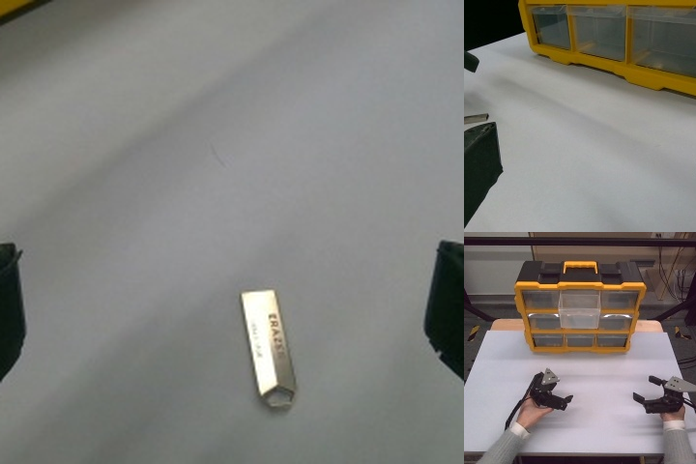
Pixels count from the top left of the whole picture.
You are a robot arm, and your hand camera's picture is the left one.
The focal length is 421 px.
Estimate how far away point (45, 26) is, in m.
0.226
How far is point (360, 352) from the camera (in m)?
0.138
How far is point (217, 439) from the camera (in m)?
0.124
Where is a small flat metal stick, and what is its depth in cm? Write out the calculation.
Pixel: (267, 347)
Edges: (258, 291), (280, 409)
Apparent span = sqrt((280 - 258)^2 + (409 - 291)^2) = 120 px
Physical span: about 3.8 cm
Depth = focal length * physical span / apparent span = 421 * 3.8 / 120 = 13.3 cm
